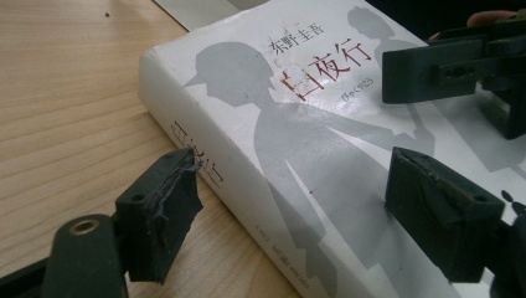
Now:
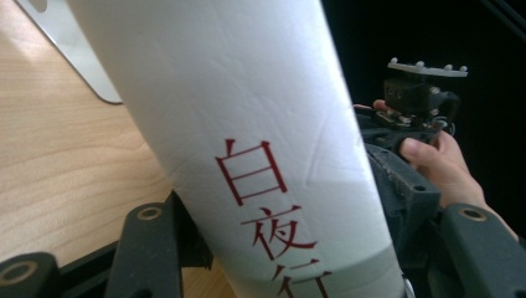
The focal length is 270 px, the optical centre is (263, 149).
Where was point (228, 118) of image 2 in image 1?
out of view
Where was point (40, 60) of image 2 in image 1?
[154, 20]
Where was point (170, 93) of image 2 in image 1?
out of view
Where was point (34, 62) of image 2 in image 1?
[150, 22]
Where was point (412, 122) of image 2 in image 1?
out of view
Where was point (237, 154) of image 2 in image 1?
out of view
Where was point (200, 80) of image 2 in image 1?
out of view
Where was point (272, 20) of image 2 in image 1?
out of view
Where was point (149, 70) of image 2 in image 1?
out of view
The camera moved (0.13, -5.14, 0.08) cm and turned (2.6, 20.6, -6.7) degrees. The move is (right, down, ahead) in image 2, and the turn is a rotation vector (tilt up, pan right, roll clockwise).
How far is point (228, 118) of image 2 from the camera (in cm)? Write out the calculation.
Match in image 1: out of view, so can't triangulate
Depth ≈ 5.3 cm
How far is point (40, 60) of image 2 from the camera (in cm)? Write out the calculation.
Match in image 1: (154, 20)
Lens distortion: small
Without the rotation = (154, 20) rotated by (-2.6, -20.6, 6.7) degrees = (41, -14)
Parallax in y = -14 - 60 = -74 px
Pixels from centre = -14 - 149 = -163 px
Depth = (focal length × move down - pixels from centre × move ahead) / parallax = (270 × (-5.14) - (-163) × 0.08) / (-74) = (-1387.8 - (-13.04)) / (-74) = -1374.76 / (-74) = 18.6 cm
